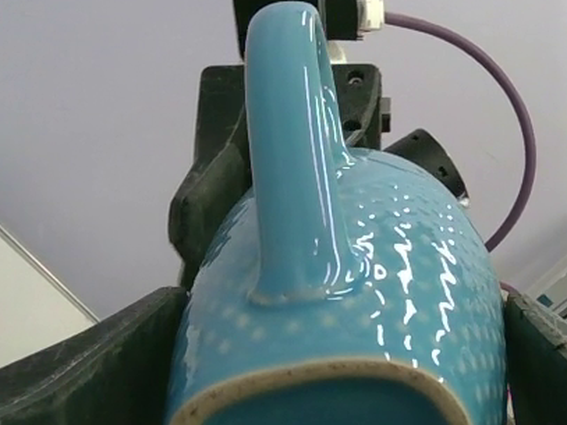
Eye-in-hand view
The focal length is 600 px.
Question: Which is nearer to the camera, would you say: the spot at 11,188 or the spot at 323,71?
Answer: The spot at 323,71 is nearer the lens.

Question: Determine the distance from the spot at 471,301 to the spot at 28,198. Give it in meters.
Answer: Approximately 0.858 meters.

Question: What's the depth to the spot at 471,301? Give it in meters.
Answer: The spot at 471,301 sits about 0.104 meters away.

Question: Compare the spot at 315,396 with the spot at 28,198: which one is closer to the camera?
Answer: Pretty sure it's the spot at 315,396.

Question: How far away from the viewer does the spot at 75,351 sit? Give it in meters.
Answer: Roughly 0.103 meters from the viewpoint.

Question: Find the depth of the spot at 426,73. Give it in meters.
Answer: Roughly 0.831 meters.

